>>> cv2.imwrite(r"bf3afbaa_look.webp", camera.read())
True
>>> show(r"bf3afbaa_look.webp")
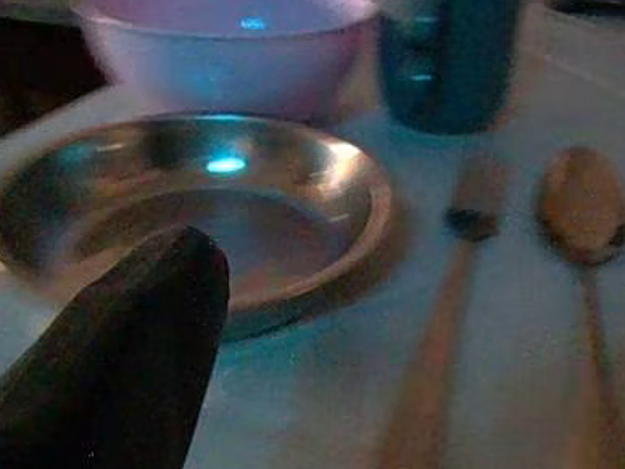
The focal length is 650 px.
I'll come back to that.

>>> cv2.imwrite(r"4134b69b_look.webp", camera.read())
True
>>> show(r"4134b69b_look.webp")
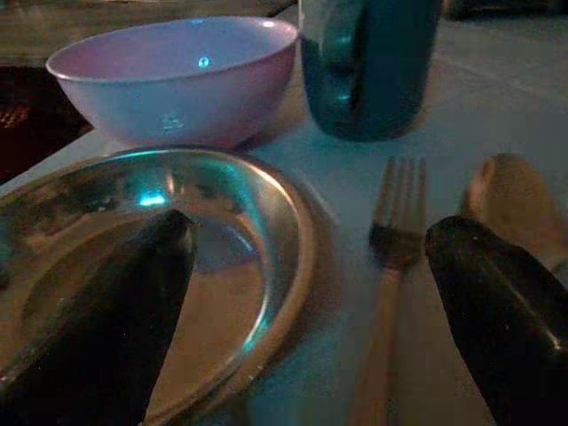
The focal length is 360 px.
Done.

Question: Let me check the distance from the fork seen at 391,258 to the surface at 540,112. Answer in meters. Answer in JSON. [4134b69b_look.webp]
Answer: {"result_m": 0.18}

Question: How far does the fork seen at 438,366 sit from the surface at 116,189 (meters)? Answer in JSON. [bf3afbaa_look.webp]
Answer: {"result_m": 0.14}

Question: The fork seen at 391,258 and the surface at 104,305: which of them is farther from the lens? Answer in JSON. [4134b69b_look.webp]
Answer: {"result": "fork seen at 391,258"}

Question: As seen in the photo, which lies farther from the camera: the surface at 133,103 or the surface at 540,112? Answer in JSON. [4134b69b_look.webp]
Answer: {"result": "surface at 540,112"}

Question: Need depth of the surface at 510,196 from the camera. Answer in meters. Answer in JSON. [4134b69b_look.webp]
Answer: {"result_m": 0.14}

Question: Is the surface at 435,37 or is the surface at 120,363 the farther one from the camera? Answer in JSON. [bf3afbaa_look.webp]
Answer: {"result": "surface at 435,37"}

